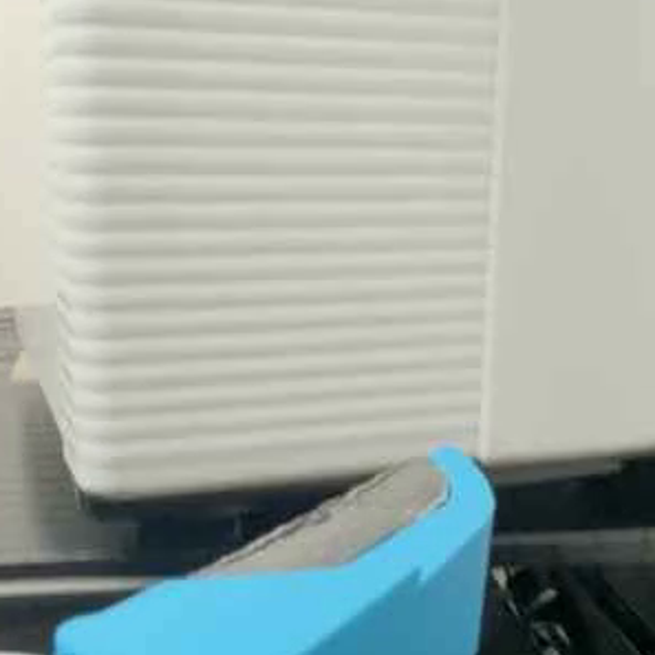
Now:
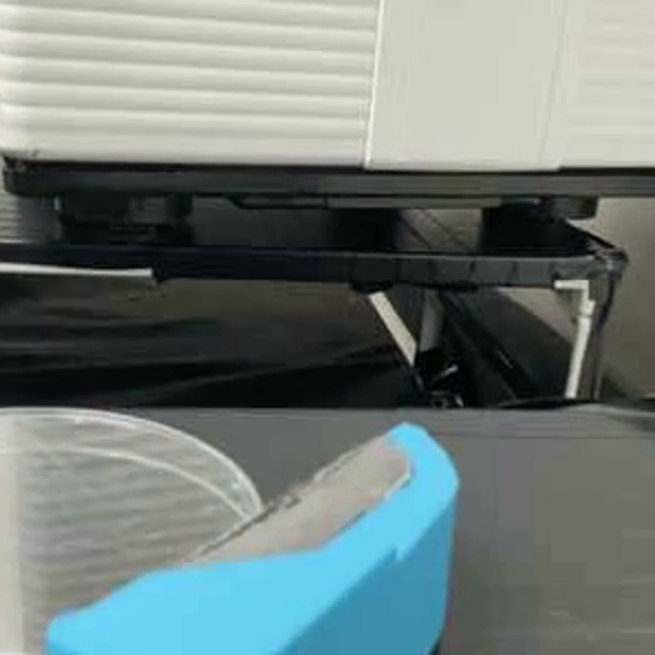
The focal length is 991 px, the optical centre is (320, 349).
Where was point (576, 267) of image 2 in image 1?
out of view
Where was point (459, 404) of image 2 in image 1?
[561, 635]
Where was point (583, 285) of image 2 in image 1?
out of view
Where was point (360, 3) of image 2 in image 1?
[464, 290]
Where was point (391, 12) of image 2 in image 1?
[498, 296]
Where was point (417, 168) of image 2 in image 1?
[537, 456]
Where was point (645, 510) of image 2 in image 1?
out of view
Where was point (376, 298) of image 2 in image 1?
hidden
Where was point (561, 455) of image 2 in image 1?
out of view
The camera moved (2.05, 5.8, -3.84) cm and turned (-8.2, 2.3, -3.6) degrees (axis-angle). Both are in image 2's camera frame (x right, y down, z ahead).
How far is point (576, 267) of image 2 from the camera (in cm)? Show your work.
Same point in image 1: out of view, so can't triangulate
Estimated depth ≈ 41.5 cm
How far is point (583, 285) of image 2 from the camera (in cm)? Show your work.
Same point in image 1: out of view, so can't triangulate
Estimated depth ≈ 41.4 cm
